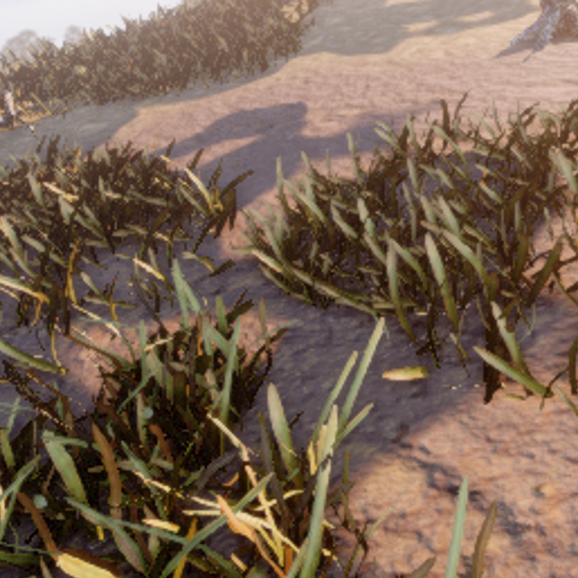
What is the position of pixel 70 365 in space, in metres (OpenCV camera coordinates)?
(-2.03, 0.69, 7.31)

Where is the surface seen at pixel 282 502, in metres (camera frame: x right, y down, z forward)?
(-0.01, 1.12, 4.02)

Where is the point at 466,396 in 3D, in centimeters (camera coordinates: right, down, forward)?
(132, 77, 524)

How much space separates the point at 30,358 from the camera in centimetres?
697

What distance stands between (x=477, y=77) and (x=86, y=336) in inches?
371

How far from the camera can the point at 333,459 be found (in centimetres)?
505

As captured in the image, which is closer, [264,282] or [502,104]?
[264,282]

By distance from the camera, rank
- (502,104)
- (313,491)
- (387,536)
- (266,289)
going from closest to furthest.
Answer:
1. (313,491)
2. (387,536)
3. (266,289)
4. (502,104)

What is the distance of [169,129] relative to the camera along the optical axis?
15169 millimetres

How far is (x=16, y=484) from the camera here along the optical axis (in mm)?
4663

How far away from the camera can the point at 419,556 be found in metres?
4.15

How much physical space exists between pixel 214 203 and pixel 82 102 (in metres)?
10.3

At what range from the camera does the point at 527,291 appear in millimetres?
6294

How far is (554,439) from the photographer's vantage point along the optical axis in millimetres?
4620

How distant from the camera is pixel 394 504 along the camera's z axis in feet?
14.9

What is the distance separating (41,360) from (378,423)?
11.1 ft

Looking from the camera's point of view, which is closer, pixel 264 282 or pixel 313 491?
pixel 313 491

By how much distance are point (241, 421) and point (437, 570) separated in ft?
6.52

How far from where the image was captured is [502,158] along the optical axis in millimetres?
8974

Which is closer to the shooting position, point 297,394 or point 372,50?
point 297,394

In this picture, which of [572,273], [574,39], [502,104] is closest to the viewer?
[572,273]

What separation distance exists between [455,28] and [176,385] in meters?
15.2

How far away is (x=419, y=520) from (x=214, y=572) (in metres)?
1.20
